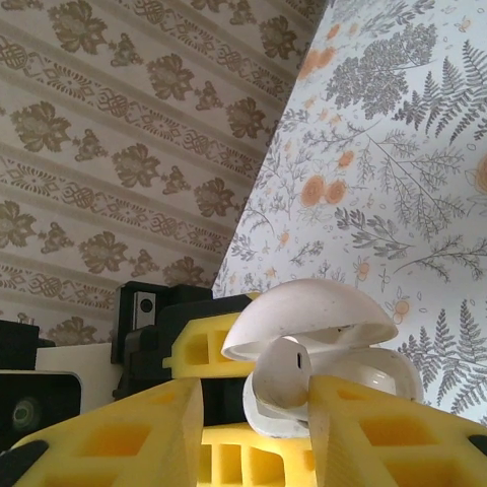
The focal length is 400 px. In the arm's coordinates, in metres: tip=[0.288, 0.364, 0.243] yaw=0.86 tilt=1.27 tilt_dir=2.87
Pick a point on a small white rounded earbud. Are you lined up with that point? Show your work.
Small white rounded earbud: at (278, 391)
Spot straight below the gripper: (258, 394)
Offset right in the image ≈ 0.004 m
Offset up in the image ≈ 0.000 m
Image right, in the arm's axes = (cos(yaw), sin(yaw)) = (cos(0.86), sin(0.86)) = (0.652, 0.758)
Image up, in the arm's axes = (-sin(yaw), cos(yaw)) = (-0.758, 0.652)
Move = offset right × image right + offset up × image up = 0.004 × (0.652, 0.758) + 0.000 × (-0.758, 0.652) = (0.003, 0.003) m
Goal = tip + move = (0.288, 0.364) + (0.003, 0.003) = (0.291, 0.367) m
Length of the move = √(0.003² + 0.003²) = 0.004 m
Lined up (within 0.02 m)? 0.004 < 0.02, so yes
